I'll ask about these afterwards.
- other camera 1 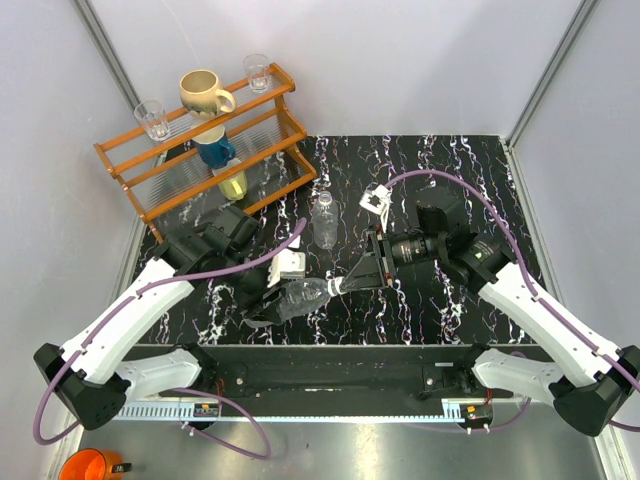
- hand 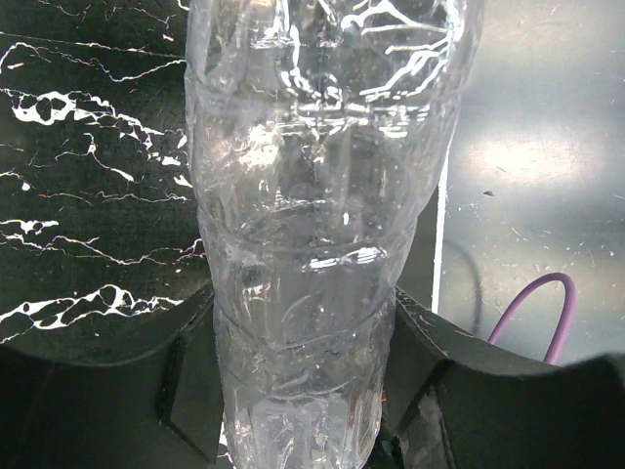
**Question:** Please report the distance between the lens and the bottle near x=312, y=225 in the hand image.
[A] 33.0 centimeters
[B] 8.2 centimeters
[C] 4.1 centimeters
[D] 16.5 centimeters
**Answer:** B

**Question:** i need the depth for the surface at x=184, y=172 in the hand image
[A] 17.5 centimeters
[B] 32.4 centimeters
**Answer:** B

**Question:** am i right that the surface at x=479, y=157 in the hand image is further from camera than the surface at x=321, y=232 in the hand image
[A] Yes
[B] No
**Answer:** A

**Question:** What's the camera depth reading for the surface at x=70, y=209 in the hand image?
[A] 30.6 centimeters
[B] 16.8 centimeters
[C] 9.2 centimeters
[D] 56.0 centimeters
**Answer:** A

